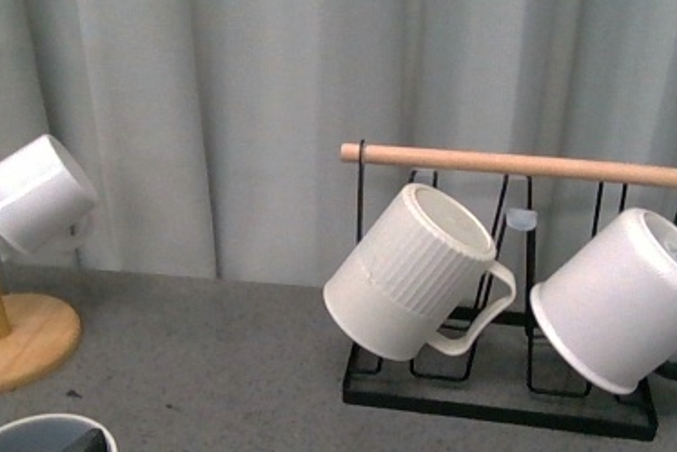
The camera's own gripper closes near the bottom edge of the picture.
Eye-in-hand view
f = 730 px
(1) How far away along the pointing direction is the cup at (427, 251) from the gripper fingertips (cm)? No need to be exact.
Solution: about 32 centimeters
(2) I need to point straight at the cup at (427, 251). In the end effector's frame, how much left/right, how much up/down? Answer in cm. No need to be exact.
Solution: right by 5 centimeters, then down by 14 centimeters
